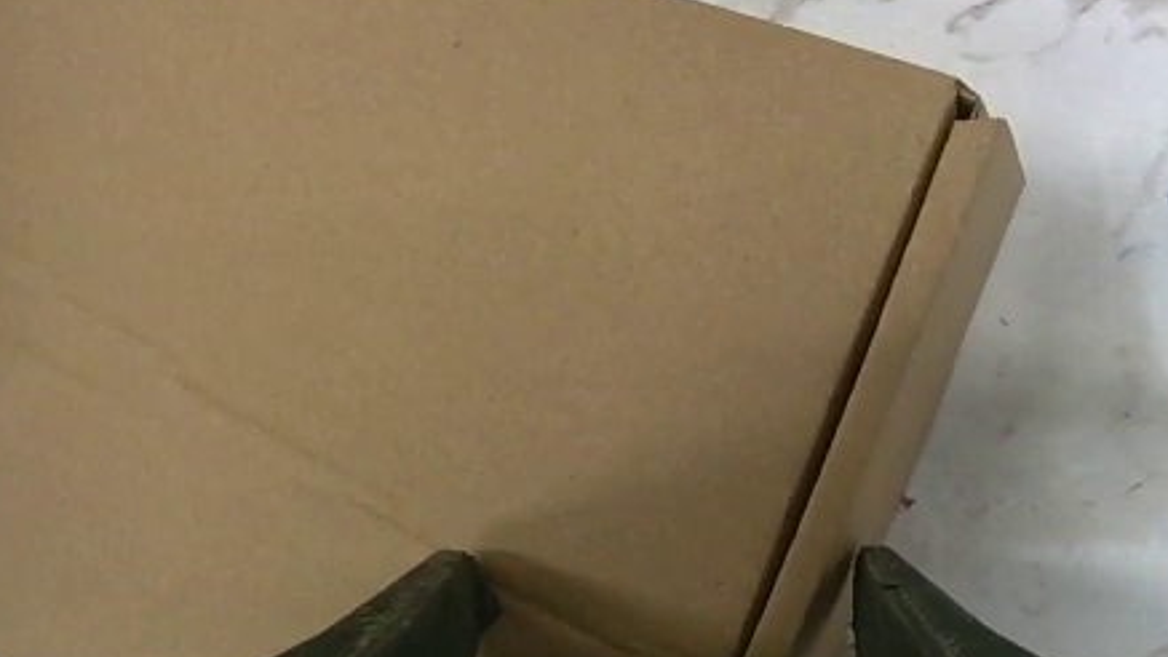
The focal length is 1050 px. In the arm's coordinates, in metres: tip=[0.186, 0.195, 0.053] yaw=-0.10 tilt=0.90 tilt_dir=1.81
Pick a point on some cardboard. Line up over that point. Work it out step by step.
Cardboard: pixel (380, 239)
Where the gripper would land: (661, 576)
Gap right in the picture ≈ -0.037 m
Gap up in the picture ≈ 0.049 m
Picture right, in the arm's axes = (cos(yaw), sin(yaw)) = (cos(-0.10), sin(-0.10)) = (0.995, -0.100)
Picture up, in the arm's axes = (-sin(yaw), cos(yaw)) = (0.100, 0.995)
Move = gap right * picture right + gap up * picture up = -0.037 * (0.995, -0.100) + 0.049 * (0.100, 0.995) = (-0.032, 0.052) m
New position = tip + move = (0.186, 0.195) + (-0.032, 0.052) = (0.154, 0.247) m
Distance to move = sqrt((-0.032)^2 + 0.052^2) = 0.061 m
Lined up before moving (within 0.02 m)? 0.061 >= 0.02, so no
